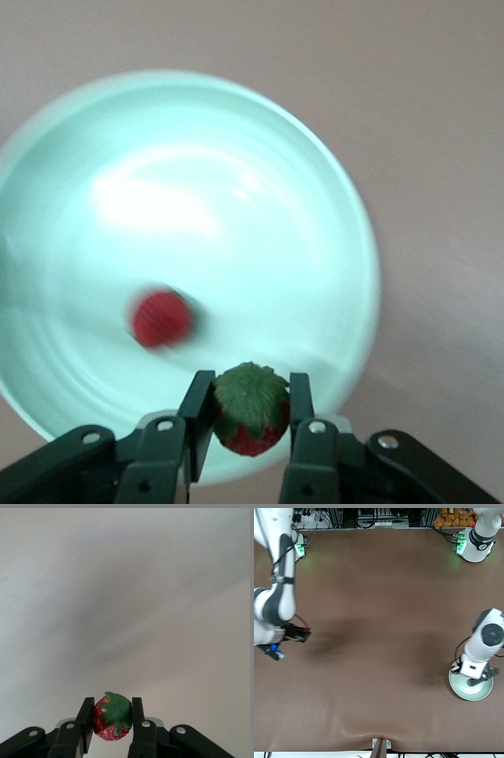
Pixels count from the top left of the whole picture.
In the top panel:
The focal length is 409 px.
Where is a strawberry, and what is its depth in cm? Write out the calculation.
Position in the image: (251, 414)
Edge pixels: (250, 362), (252, 455)
Size in the image = sqrt((252 - 250)^2 + (455 - 362)^2) = 93 px
Physical size ≈ 3.2 cm
Distance = focal length * physical size / size in the image = 409 * 3.2 / 93 = 14.1 cm
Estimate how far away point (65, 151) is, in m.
0.20
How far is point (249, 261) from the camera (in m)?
0.22
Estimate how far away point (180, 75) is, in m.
0.22
